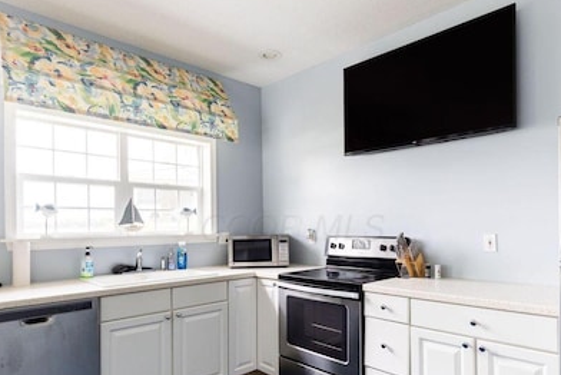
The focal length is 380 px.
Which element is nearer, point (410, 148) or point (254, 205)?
point (410, 148)

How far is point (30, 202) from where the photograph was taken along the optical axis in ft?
8.51

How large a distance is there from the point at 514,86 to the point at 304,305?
183 centimetres

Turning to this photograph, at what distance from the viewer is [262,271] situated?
3010 millimetres

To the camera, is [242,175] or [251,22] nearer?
[251,22]

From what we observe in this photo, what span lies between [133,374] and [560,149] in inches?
97.4

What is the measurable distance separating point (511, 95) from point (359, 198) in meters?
1.24

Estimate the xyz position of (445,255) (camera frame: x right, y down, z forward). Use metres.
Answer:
(1.10, 0.46, 2.47)

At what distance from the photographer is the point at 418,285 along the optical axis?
217cm

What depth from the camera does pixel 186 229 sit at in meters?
3.37

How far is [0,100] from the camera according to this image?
2.47 meters

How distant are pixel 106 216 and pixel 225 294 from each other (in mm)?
1082

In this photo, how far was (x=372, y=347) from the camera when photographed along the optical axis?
7.05 ft

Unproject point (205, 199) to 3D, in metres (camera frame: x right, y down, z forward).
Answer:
(-0.68, 0.13, 3.51)

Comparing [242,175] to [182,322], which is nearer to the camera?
[182,322]

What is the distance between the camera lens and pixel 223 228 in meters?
3.54

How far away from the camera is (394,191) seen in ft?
9.21

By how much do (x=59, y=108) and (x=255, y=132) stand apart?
1787 millimetres

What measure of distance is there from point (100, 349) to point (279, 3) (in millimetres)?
2354

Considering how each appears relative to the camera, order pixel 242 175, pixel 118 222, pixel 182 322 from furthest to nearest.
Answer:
pixel 242 175 > pixel 118 222 > pixel 182 322

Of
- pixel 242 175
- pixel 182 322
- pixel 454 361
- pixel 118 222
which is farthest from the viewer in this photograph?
pixel 242 175

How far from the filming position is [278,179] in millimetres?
3739

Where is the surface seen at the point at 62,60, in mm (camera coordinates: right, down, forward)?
(-1416, -805, 2628)
